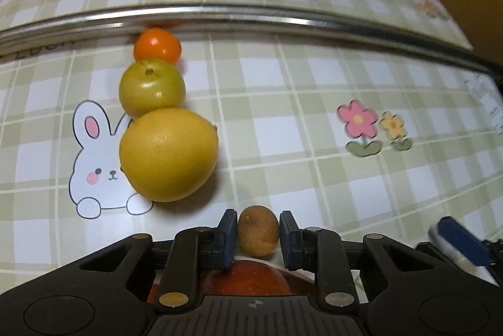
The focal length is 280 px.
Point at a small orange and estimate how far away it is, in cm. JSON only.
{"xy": [156, 43], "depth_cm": 18.3}
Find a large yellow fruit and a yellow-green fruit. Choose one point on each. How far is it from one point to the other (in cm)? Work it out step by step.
Large yellow fruit: at (168, 148), depth ≈ 13.1 cm
Yellow-green fruit: at (152, 84), depth ≈ 15.7 cm
Offset across the image ≈ 4.3 cm
Depth offset = 15.7 - 13.1 = 2.6 cm
Total distance = √(offset across the image² + depth offset²) = √(4.3² + 2.6²) = 5.0 cm
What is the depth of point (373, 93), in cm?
24.4
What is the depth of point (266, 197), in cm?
18.2
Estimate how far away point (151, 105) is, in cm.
15.8
